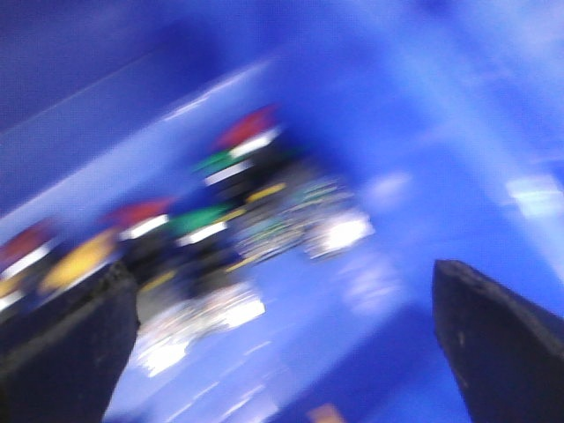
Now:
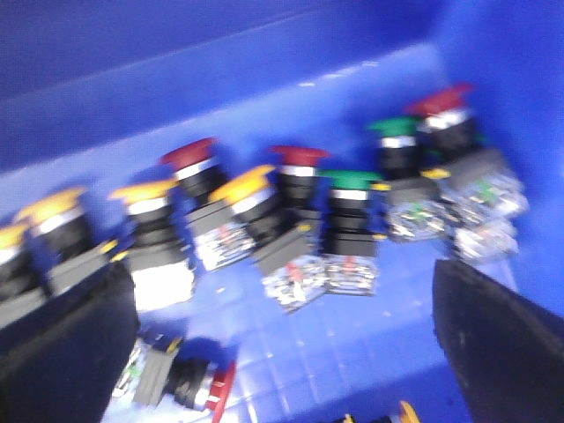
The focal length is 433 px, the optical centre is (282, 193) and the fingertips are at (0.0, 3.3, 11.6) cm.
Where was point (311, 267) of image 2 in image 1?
[185, 312]
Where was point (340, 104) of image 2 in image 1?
[172, 149]
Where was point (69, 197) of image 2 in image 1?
out of view
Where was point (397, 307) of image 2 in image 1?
[295, 313]
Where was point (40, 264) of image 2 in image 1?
out of view
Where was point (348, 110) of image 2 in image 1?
[180, 153]
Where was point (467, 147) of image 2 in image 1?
[282, 162]
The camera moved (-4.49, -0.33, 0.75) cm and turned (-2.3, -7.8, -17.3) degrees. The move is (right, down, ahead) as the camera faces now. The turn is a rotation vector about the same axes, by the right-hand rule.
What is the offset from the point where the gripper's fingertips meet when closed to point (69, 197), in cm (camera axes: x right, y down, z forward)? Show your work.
In image 1: out of view, so can't triangulate
Depth ≈ 25.5 cm
Right of the camera = (x − centre x) × depth / focal length = (69 − 282) × 25.5 / 433 = -12.5 cm
Down from the camera = (y − centre y) × depth / focal length = (197 − 193) × 25.5 / 433 = 0.2 cm
Offset = (right, down, depth) − fingertips = (-12.5, 0.2, 25.5) − (0.0, 3.3, 11.6) = (-12.5, -3.1, 13.9) cm
Would the fingertips close on that exact spot? no
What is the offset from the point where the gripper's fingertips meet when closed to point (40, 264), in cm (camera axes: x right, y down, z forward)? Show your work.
In image 1: out of view, so can't triangulate
Depth ≈ 26.6 cm
Right of the camera ≈ -14.7 cm
Down from the camera ≈ 4.3 cm
Offset = (right, down, depth) − fingertips = (-14.7, 4.3, 26.6) − (0.0, 3.3, 11.6) = (-14.7, 1.0, 15.0) cm
Would the fingertips close on that exact spot? no
